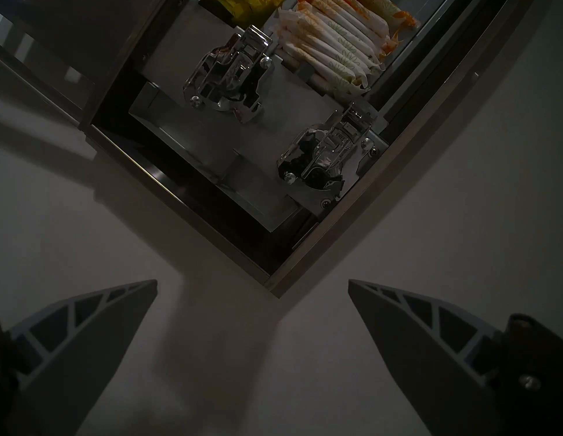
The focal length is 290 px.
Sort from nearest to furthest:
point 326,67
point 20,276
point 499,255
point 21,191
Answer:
point 326,67, point 499,255, point 21,191, point 20,276

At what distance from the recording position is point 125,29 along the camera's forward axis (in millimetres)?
267

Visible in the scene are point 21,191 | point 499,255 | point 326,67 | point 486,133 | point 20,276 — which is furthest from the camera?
point 20,276

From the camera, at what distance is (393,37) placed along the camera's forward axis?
0.808 feet

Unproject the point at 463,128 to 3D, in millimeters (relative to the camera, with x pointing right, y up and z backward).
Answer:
(206, 99, -305)

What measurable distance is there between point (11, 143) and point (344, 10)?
19.87 inches

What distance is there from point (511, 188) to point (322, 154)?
0.785ft

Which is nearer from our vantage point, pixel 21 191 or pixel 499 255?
pixel 499 255

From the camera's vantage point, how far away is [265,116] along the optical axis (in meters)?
0.282

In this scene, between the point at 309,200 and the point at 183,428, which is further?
the point at 183,428

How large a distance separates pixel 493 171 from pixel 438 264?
0.127 metres

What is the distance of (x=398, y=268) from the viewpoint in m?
0.349

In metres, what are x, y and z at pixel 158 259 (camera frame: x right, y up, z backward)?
(-0.168, -0.059, -0.375)

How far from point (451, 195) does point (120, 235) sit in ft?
1.411

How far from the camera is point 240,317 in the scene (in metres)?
0.384

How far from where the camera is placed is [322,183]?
280mm

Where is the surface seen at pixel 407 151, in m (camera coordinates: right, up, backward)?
(0.140, 0.072, -0.310)

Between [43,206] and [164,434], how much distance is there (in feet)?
1.487

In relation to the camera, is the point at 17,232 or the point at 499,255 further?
the point at 17,232

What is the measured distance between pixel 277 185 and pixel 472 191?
0.743 feet

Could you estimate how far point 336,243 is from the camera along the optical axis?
348 mm

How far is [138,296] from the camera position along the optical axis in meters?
0.090

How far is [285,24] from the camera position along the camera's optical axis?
252 mm
